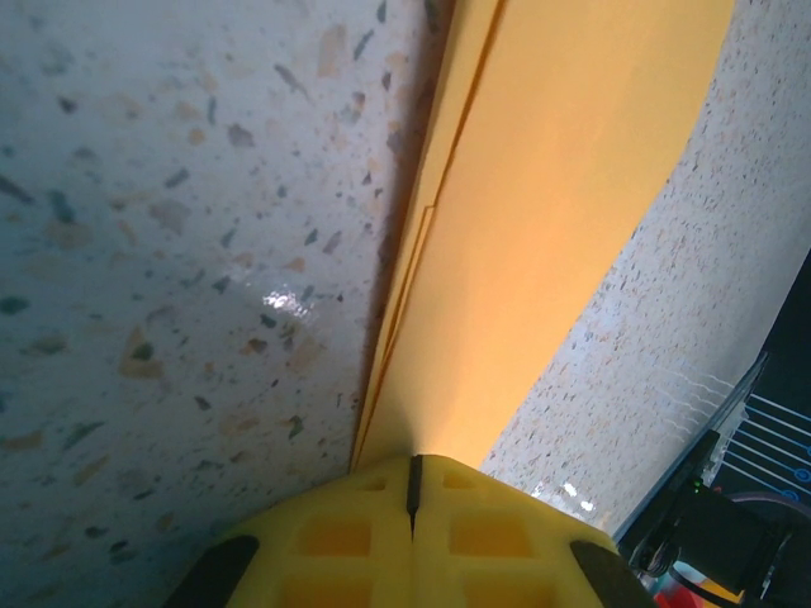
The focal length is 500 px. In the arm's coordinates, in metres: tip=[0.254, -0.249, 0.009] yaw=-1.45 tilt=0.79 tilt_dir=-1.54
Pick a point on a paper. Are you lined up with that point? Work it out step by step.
Paper: pixel (567, 107)
Spot straight below the gripper: (402, 476)
Error right in the picture ~ 0.039 m
Error up in the picture ~ 0.063 m
Picture right, in the arm's axes = (cos(yaw), sin(yaw)) = (cos(-1.45), sin(-1.45)) = (0.121, -0.993)
Picture up, in the arm's axes = (-sin(yaw), cos(yaw)) = (0.993, 0.121)
Move = error right * picture right + error up * picture up = 0.039 * (0.121, -0.993) + 0.063 * (0.993, 0.121) = (0.067, -0.031) m
New position = tip + move = (0.254, -0.249) + (0.067, -0.031) = (0.321, -0.280) m
Length of the move = sqrt(0.067**2 + (-0.031)**2) = 0.074 m
Lined up (within 0.02 m)? 0.074 >= 0.02, so no
